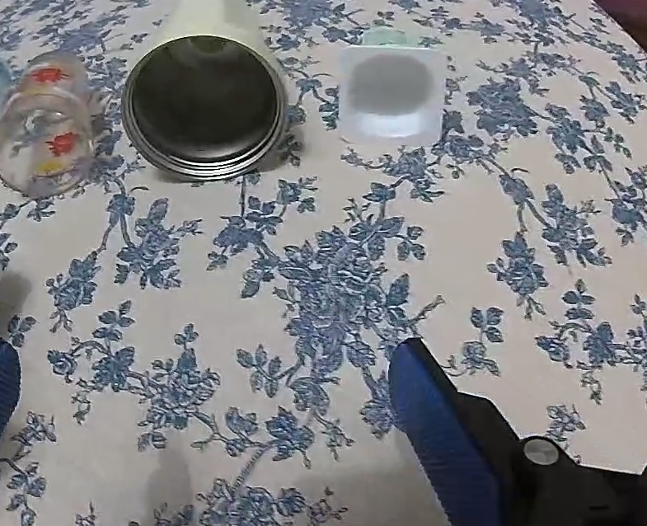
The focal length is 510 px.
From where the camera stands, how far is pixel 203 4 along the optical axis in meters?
0.280

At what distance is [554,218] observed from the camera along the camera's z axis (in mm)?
267

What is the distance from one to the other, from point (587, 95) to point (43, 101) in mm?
386

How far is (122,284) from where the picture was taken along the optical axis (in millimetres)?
245

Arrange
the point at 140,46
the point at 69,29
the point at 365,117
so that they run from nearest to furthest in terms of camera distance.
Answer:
the point at 365,117
the point at 140,46
the point at 69,29

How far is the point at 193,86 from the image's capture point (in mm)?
279

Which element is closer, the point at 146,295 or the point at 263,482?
the point at 263,482

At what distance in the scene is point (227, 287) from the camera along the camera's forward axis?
0.244 m

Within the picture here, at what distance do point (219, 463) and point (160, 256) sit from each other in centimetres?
11.6

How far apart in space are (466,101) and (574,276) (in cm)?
15.2

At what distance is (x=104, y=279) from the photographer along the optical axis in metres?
0.247

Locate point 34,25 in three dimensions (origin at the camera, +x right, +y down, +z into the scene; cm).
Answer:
(-32.1, -27.2, 46.3)

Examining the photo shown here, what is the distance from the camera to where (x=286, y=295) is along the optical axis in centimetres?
24.2

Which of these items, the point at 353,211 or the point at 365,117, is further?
the point at 365,117

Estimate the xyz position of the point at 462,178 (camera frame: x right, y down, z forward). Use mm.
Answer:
(83, -47, 288)

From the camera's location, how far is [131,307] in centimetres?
23.6

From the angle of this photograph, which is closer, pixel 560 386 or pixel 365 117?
pixel 560 386

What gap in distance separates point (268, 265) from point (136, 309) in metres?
0.069

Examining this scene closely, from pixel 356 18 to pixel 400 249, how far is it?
261 millimetres

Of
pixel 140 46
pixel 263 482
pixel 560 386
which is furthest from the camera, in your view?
pixel 140 46

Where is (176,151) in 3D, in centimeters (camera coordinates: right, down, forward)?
(-8.5, -6.6, 28.4)

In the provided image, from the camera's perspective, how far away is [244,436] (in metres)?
0.198

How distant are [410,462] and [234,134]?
207 mm
